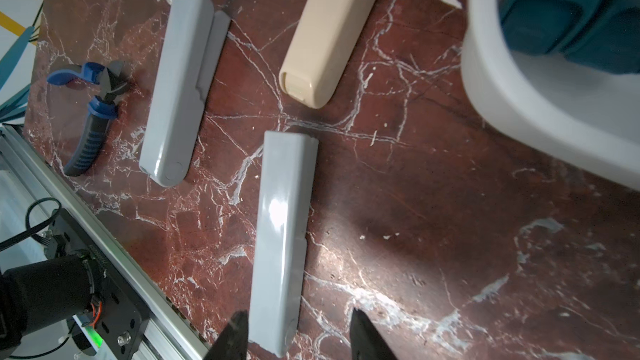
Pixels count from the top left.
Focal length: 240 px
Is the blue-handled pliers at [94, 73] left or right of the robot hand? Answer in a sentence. Compared with the jaws, the blue-handled pliers at [94, 73] is off to the left.
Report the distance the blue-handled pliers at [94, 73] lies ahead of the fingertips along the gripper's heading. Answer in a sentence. Looking down the gripper's axis, the fingertips are behind the blue-handled pliers at [94, 73] by 207 mm.
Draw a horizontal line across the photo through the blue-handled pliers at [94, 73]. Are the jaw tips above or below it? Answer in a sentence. In the photo, the jaw tips are below the blue-handled pliers at [94, 73].
